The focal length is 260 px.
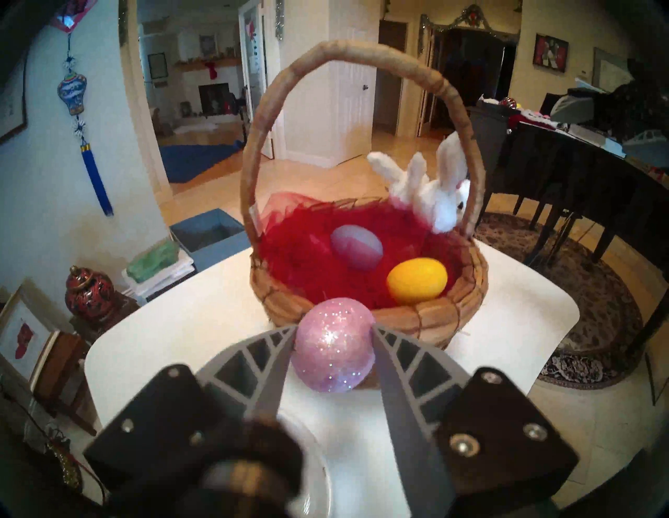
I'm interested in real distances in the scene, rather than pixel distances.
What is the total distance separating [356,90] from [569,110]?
3.402 m

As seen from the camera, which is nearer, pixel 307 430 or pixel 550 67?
pixel 307 430

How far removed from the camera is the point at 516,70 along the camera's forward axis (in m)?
2.079

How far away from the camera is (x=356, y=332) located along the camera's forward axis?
0.411 feet

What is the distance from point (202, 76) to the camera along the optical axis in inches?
163.44

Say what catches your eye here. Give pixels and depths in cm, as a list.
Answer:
- basket (426,317): 18.0 cm

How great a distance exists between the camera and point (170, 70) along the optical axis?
4.044 meters

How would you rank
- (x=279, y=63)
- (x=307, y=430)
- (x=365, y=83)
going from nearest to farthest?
(x=307, y=430) → (x=279, y=63) → (x=365, y=83)

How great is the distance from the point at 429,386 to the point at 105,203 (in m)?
1.439

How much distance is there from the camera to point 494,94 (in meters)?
3.427

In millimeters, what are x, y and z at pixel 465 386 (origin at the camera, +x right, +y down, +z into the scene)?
(37, 36, 68)

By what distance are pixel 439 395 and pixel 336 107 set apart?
3.270 m

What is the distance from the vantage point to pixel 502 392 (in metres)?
0.063

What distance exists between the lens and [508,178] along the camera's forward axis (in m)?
1.050

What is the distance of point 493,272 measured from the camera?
16.27 inches

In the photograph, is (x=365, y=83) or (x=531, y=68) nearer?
(x=531, y=68)

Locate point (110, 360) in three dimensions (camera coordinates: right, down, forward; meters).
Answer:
(-0.281, 0.127, 0.269)

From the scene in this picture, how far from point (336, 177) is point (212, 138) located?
2787 millimetres
